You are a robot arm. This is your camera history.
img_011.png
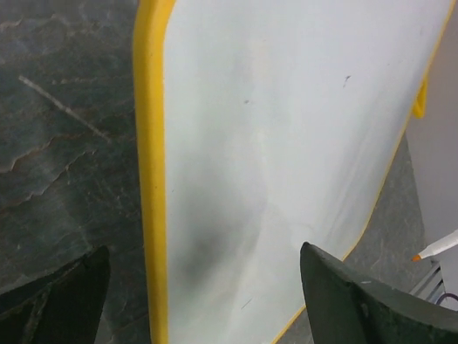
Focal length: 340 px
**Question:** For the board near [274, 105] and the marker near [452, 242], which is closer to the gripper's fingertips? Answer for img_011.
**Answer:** the board

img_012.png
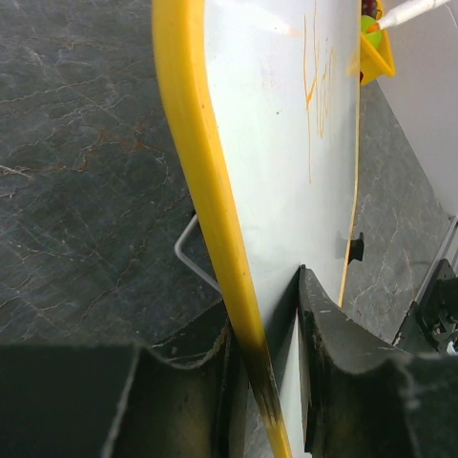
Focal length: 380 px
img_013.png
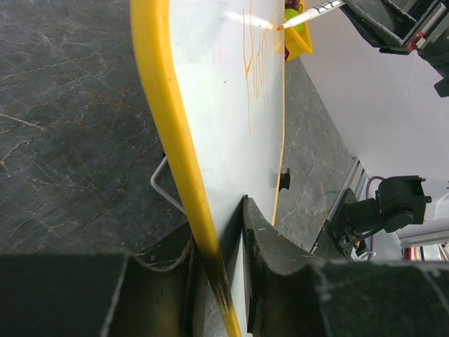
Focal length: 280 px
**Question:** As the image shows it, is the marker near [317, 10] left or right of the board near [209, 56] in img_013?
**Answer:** right

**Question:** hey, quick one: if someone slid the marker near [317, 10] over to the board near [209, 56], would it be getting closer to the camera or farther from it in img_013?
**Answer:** closer

